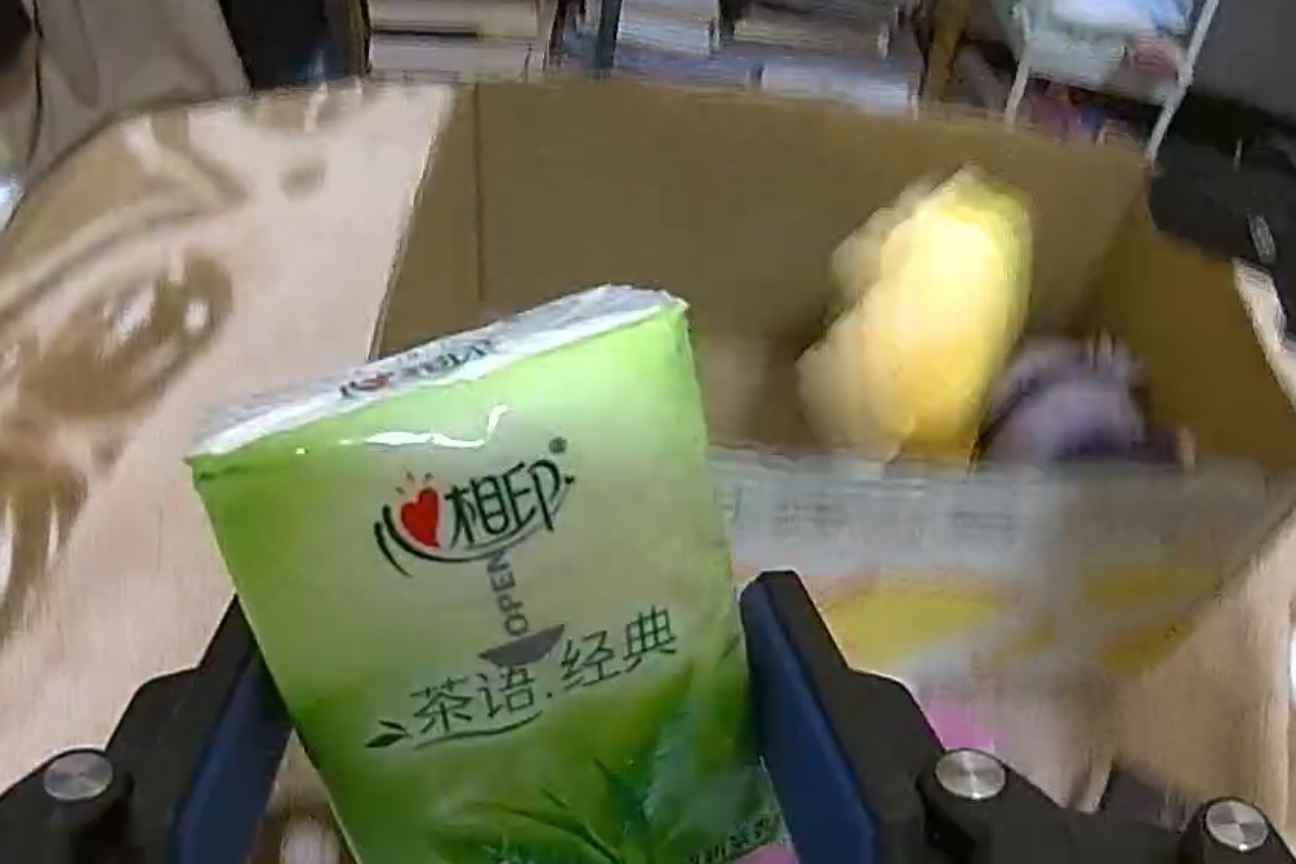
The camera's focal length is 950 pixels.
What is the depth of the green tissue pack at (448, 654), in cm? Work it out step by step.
True size: about 4.9 cm
Edge pixels: (288, 708), (730, 560)
Size in pixels = sqrt((730 - 288)^2 + (708 - 560)^2) = 466 px
Distance from the camera = focal length * true size / size in pixels = 950 * 4.9 / 466 = 10.0 cm
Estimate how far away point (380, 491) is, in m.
0.090
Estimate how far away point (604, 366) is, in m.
0.092
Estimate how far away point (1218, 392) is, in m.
0.226
